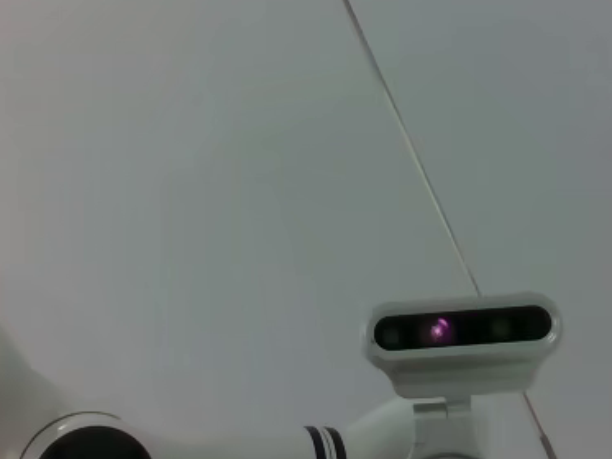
Next, the distance between the surface at (532,177) and the surface at (68,7). Measure in meters.
Answer:
0.418 metres
Work out how far the surface at (278,287) is from the surface at (550,179). Measure in meters.
Answer:
0.242 metres
Give me the depth of the surface at (532,177). Measure in meters.
Answer:
0.802 metres
In this photo, does the surface at (68,7) lie less than 1.5 metres from the point the shot was taken from?
Answer:
Yep
What's the depth to the surface at (489,77)? Measure in meters.
Answer:
0.809 metres
The surface at (550,179) — depth? Measure in meters.
Answer:
0.800 metres
Range to the surface at (278,287)? Measure in meters.
Answer:
0.833 metres
how far is it the surface at (292,368) to the surface at (117,187)
Measure in meters.
Answer:
0.214 metres
